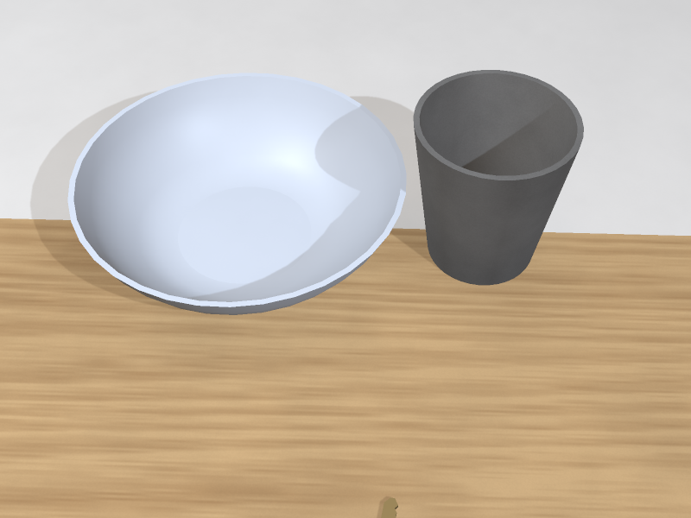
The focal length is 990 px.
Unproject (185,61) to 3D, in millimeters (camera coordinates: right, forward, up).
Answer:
(-106, 654, 130)

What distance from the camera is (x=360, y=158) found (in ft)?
1.797

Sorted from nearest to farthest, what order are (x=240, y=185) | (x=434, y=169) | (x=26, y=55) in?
(x=434, y=169), (x=240, y=185), (x=26, y=55)

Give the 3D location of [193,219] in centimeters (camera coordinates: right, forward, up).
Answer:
(-8.4, 54.8, 2.2)

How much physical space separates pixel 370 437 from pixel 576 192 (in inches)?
8.09

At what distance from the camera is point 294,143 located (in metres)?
0.570

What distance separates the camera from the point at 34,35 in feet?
2.210

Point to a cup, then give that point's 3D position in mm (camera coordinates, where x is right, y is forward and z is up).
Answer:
(498, 142), at (81, 525, 62)

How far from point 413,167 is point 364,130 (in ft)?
0.171

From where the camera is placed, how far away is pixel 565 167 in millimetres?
460

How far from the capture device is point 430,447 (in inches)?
17.95

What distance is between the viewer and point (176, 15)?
69.0cm

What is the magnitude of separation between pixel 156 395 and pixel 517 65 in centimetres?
33.2

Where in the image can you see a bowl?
(237,192)

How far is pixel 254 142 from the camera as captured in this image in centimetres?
57.4

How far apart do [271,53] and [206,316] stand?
227 mm

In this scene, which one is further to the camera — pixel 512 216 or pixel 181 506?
pixel 512 216

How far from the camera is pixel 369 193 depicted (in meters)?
0.535

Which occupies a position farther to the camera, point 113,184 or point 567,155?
point 113,184
